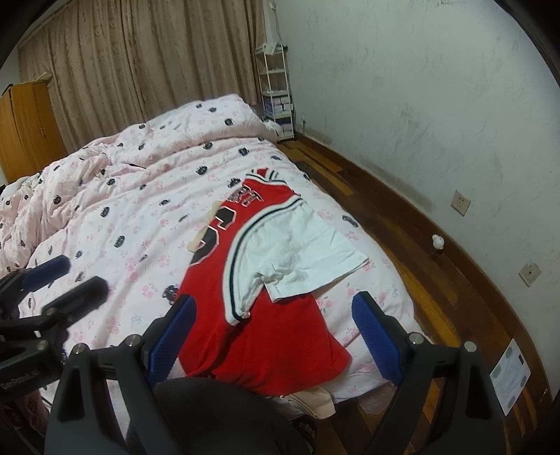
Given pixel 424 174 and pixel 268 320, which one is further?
pixel 424 174

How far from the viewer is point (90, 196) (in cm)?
48.1

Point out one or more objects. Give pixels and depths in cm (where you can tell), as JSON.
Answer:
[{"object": "wardrobe", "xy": [28, 126]}, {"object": "white shelf rack", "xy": [277, 95], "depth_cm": 175.0}]

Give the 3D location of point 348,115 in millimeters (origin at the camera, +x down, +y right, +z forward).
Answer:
(-780, 482, 1189)

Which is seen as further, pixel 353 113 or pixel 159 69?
pixel 159 69

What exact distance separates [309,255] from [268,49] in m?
1.96

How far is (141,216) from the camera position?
447mm

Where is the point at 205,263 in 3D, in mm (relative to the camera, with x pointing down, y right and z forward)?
(40, -97, 290)

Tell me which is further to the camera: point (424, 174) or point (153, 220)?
point (424, 174)

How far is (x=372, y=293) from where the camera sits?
0.25 metres

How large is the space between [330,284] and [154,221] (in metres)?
0.40

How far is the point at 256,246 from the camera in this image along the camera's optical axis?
28.1cm

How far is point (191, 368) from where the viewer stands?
0.22 metres

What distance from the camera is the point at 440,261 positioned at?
0.81 meters

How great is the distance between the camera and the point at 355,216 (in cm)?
113.1

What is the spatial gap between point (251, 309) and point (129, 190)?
538 mm

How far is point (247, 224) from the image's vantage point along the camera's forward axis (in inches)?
12.02

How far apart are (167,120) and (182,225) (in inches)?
28.06
